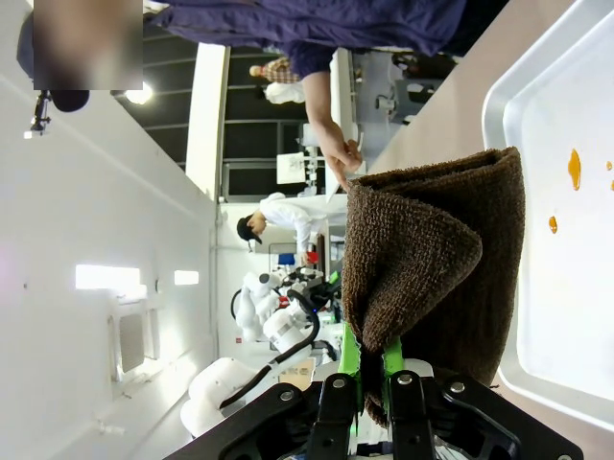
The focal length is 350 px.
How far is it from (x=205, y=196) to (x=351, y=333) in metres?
5.541

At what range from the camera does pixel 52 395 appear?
4.943 ft

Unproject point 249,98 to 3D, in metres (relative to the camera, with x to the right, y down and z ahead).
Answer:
(-0.896, -2.465, 5.668)

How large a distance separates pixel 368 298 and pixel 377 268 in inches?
0.45

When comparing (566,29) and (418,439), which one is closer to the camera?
(418,439)

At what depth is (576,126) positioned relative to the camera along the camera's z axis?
0.801 feet

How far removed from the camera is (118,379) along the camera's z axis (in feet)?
7.659

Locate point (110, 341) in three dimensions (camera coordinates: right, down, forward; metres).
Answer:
(-1.449, 0.766, 2.313)

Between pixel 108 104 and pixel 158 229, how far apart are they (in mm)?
1499

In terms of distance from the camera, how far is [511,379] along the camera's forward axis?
317 millimetres

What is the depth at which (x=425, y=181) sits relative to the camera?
4.22 inches

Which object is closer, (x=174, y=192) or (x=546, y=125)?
(x=546, y=125)

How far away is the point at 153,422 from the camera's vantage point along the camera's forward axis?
2.818 m

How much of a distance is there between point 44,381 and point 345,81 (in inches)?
96.36

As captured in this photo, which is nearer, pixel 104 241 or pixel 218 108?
pixel 104 241

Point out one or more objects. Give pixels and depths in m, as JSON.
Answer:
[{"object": "cloth", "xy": [441, 260], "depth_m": 0.102}]

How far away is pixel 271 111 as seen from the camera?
570.1 centimetres

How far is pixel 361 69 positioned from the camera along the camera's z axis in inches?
117.85
